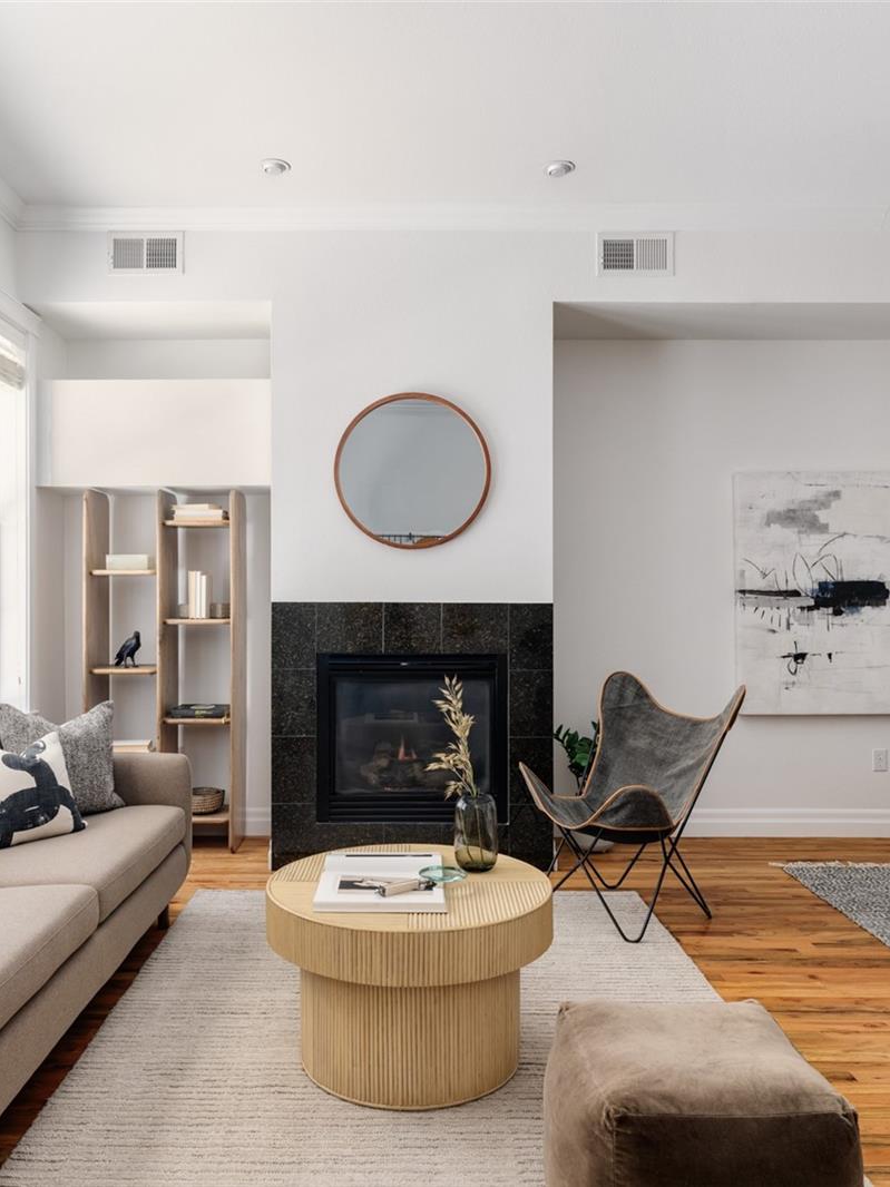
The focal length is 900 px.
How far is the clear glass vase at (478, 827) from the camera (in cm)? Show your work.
Edge pixels: (476, 791), (476, 873)
Actual size ~ 22.9 cm
Size in pixels = 873 - 791 = 82 px
Distance from the camera = focal length * actual size / size in pixels = 900 * 22.9 / 82 = 251.3 cm
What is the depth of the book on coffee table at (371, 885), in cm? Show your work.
Edge pixels: (314, 891), (444, 892)
Actual size ~ 33.4 cm
Size in pixels = sqrt((444 - 314)**2 + (892 - 891)**2) = 130 px
Distance from the camera = focal length * actual size / size in pixels = 900 * 33.4 / 130 = 231.2 cm
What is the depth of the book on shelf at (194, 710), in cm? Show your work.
Edge pixels: (166, 711), (230, 711)
Actual size ~ 30.3 cm
Size in pixels = 230 - 166 = 64 px
Distance from the camera = focal length * actual size / size in pixels = 900 * 30.3 / 64 = 426.1 cm
